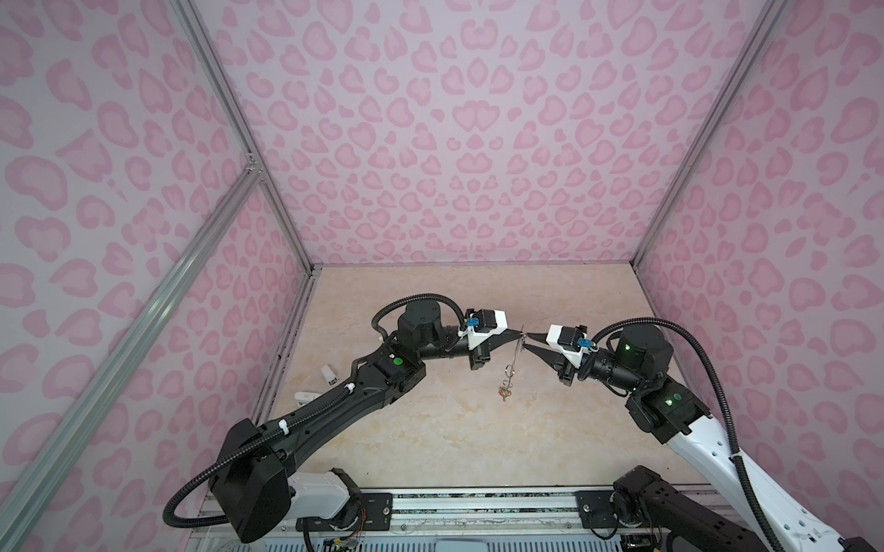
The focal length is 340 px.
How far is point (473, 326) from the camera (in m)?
0.551
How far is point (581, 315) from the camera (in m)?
1.090
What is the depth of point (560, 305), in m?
1.118
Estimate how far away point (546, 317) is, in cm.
108.6
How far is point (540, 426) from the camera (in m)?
0.873
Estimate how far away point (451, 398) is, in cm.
92.1
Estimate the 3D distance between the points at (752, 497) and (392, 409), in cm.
71.6
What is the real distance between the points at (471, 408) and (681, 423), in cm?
51.1
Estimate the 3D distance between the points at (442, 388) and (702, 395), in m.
0.732
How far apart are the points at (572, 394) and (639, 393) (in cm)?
40.5
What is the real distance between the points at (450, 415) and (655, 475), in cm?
46.1
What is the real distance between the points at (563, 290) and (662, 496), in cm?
66.8
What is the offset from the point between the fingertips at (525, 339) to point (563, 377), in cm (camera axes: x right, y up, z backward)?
4.9, -5.4, 7.6
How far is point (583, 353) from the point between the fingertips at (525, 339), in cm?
10.8
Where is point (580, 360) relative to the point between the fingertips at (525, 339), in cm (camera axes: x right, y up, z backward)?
7.4, -2.3, 8.4
